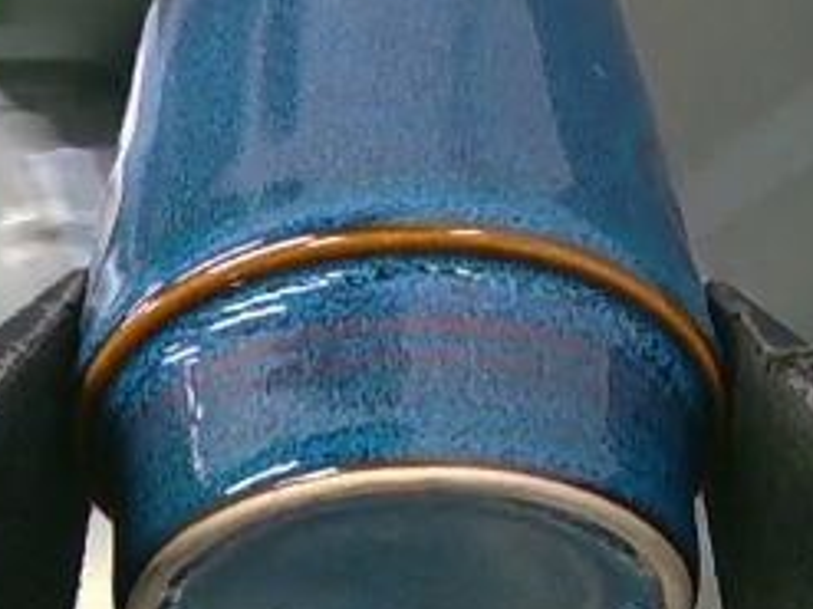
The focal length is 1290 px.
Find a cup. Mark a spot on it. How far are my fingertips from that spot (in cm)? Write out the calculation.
Where the fingertips would meet: pixel (405, 309), depth ≈ 14.9 cm
Cup: pixel (399, 367), depth ≈ 10.2 cm
Forward = object depth - fingertip depth = 10.2 - 14.9 = -4.7 cm
Right of the fingertips ≈ 0.0 cm
Down from the fingertips ≈ -0.1 cm
Straight-line distance = √(forward² + right² + down²) = √((-4.7)² + 0.0² + (-0.1)²) = 4.7 cm
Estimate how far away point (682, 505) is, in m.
0.111
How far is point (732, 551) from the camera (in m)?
0.123
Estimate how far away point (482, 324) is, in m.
0.105
